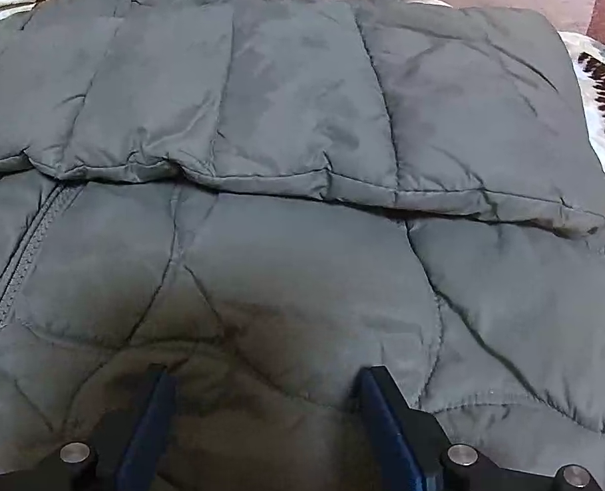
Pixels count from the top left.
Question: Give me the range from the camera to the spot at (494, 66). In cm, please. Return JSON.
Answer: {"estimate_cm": 17.8}

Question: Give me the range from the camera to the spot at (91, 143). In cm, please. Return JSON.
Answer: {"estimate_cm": 15.3}

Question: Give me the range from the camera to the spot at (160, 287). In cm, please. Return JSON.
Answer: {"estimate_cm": 13.1}

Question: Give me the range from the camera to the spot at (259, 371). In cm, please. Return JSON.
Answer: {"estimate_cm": 11.4}

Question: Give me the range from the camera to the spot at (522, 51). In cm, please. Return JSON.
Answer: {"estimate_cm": 19.2}

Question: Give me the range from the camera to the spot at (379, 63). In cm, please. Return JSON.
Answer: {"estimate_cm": 18.6}

